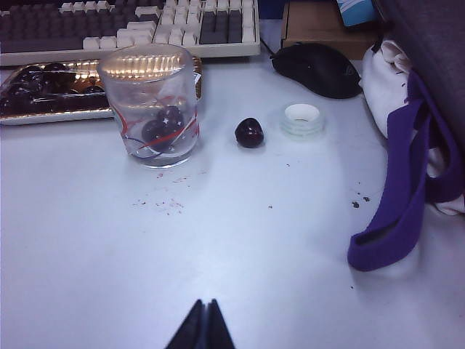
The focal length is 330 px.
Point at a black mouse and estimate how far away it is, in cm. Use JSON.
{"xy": [317, 69], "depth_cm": 39.8}
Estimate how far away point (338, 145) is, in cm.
32.9
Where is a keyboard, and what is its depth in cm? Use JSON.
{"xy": [131, 30], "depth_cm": 47.3}
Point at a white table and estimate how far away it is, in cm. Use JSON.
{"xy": [240, 248], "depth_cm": 24.4}
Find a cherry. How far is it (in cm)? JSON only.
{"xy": [248, 132], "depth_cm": 32.1}
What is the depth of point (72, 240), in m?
0.256
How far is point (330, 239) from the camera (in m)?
0.247
